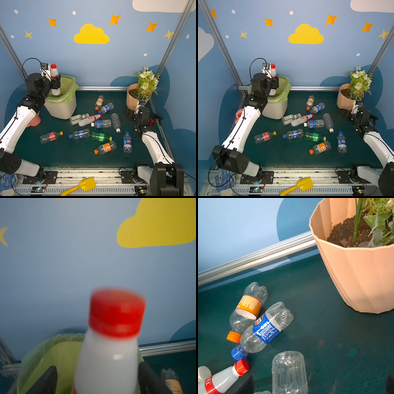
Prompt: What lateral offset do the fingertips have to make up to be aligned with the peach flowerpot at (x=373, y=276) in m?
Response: right 0.079

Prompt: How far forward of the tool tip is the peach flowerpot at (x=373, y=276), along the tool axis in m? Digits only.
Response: 0.117

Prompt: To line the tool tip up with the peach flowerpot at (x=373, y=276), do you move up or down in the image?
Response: up

